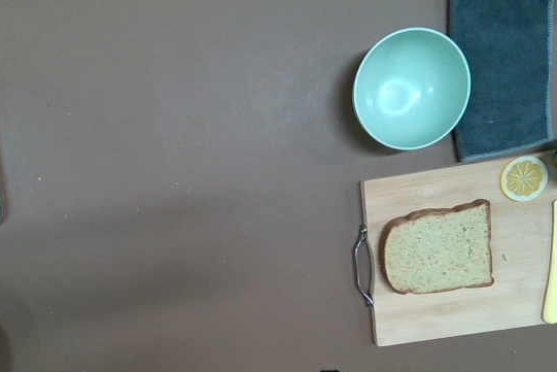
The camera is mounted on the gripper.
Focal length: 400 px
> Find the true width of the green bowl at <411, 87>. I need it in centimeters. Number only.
12.9
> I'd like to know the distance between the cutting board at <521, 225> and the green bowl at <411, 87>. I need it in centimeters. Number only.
23.7
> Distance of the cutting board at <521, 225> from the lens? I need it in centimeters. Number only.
52.2
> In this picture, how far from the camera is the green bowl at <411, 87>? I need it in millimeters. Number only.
488
